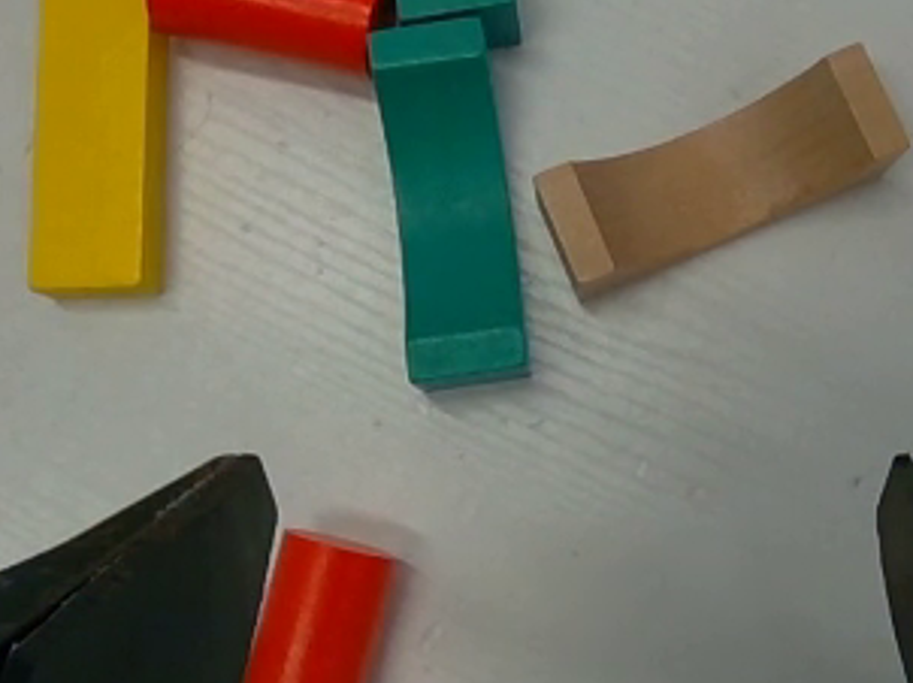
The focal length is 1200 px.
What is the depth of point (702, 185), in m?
0.26
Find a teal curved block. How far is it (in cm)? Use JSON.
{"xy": [467, 336], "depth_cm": 24.1}
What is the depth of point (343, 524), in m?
0.26
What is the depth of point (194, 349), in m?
0.26
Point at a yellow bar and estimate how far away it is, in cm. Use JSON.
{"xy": [104, 64], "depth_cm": 26.0}
